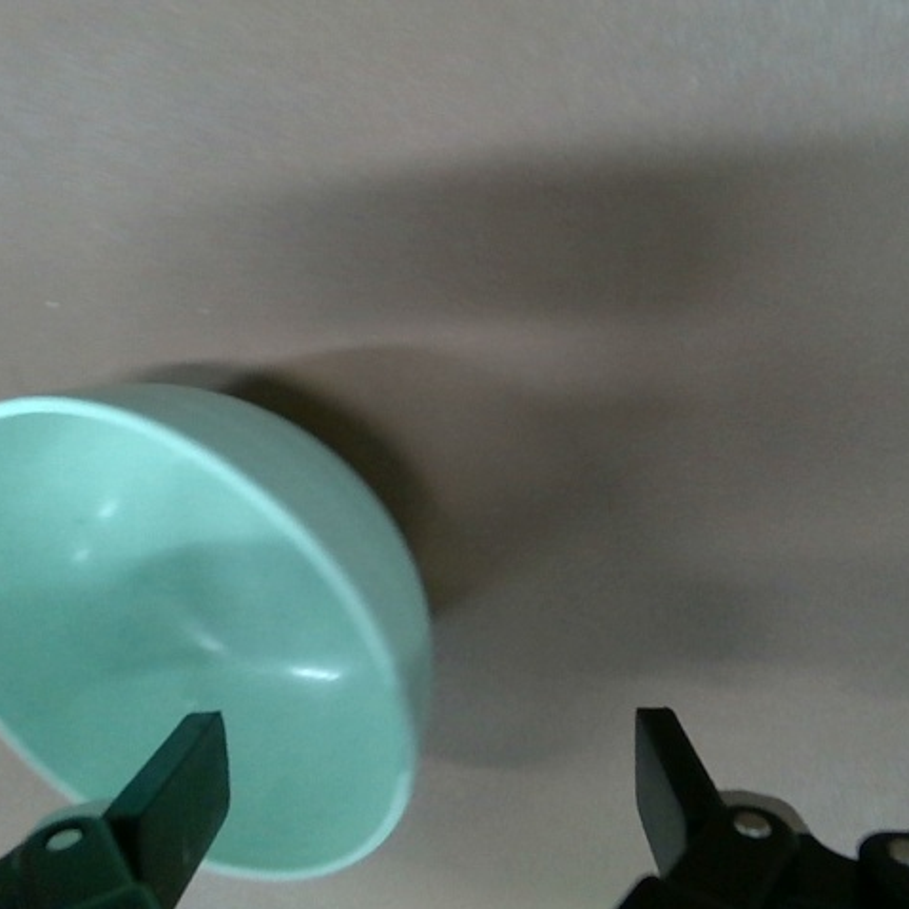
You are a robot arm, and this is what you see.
I need the offset from my fingertips to the green bowl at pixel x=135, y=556 along my own left/right, up/down and forward/back axes.
The three-part move needed to put the fingertips on the green bowl is 9.2 centimeters to the left, 2.4 centimeters up and 6.1 centimeters forward.
